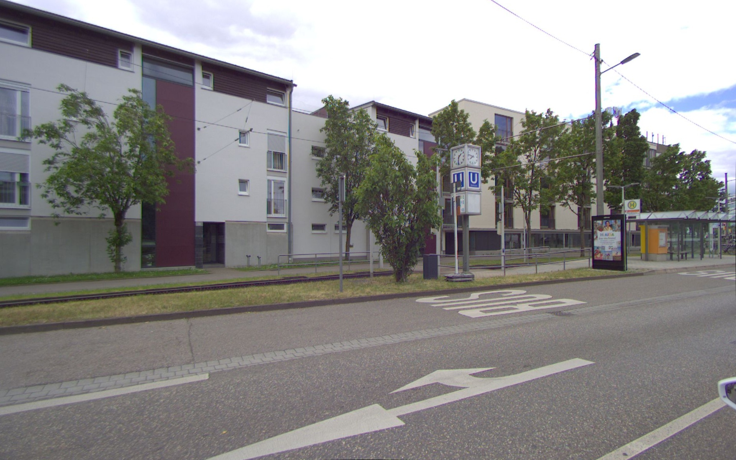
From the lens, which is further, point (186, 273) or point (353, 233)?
point (353, 233)

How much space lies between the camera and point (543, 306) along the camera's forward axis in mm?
8618

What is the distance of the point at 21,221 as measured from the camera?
631 inches

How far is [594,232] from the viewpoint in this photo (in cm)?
1704

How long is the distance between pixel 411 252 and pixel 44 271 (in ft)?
52.5

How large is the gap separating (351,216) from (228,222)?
743 centimetres

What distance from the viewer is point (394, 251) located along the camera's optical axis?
11213mm

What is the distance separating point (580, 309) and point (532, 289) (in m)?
2.61

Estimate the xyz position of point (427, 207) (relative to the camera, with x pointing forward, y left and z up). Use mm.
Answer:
(10691, -1597, 680)

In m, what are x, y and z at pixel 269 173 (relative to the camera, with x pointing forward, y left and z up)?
(22.85, 6.14, 3.45)

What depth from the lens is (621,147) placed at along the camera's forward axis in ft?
109

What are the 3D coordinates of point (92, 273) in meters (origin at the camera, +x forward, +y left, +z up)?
(15.33, 11.30, -1.61)

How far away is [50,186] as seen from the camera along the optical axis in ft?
53.7

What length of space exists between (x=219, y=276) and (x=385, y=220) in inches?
316

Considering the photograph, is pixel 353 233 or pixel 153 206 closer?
pixel 153 206

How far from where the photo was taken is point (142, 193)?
16227 mm

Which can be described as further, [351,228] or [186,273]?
[351,228]

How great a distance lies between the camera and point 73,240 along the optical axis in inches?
666

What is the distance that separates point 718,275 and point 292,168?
21.7 meters

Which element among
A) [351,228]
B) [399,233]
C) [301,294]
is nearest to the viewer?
[301,294]

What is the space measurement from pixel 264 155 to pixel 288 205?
10.6 feet

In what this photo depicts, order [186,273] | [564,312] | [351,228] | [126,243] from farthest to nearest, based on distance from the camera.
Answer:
[351,228]
[126,243]
[186,273]
[564,312]

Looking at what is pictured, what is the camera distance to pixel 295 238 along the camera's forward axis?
964 inches
